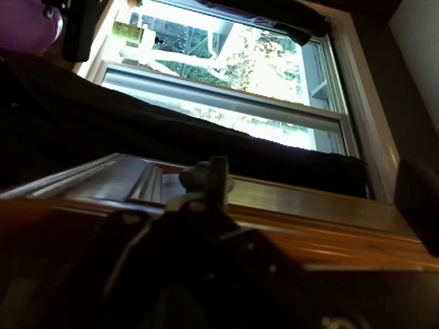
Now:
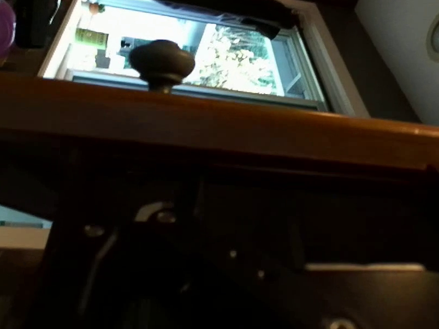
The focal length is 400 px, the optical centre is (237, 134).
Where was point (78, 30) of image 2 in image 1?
[116, 24]
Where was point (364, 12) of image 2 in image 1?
[398, 27]
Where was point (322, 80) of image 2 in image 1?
[348, 91]
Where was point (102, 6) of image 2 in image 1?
[140, 0]
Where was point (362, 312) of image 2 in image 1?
on the gripper
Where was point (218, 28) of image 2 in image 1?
[250, 27]
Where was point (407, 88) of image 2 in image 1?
[433, 110]
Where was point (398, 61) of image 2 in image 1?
[427, 82]
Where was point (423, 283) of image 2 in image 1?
on the gripper
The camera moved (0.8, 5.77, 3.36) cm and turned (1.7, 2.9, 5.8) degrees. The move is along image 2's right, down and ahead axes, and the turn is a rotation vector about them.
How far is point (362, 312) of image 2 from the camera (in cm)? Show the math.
In image 1: it moves with the camera, so can't triangulate
Depth ≈ 8.3 cm
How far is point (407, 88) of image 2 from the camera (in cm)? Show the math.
In image 1: (433, 110)
Lens distortion: small
Without the rotation = (433, 110) rotated by (-1.7, -2.9, -5.8) degrees = (405, 104)
Shift in y = 104 - 88 = 16 px
Pixels from centre = 104 - 134 = -30 px
Depth = (focal length · move down - pixels from centre · move ahead) / shift = (400 · 5.77 - (-30) · 3.36) / 16 = (2308 - (-100.8)) / 16 = 2408.8 / 16 = 150.6 cm
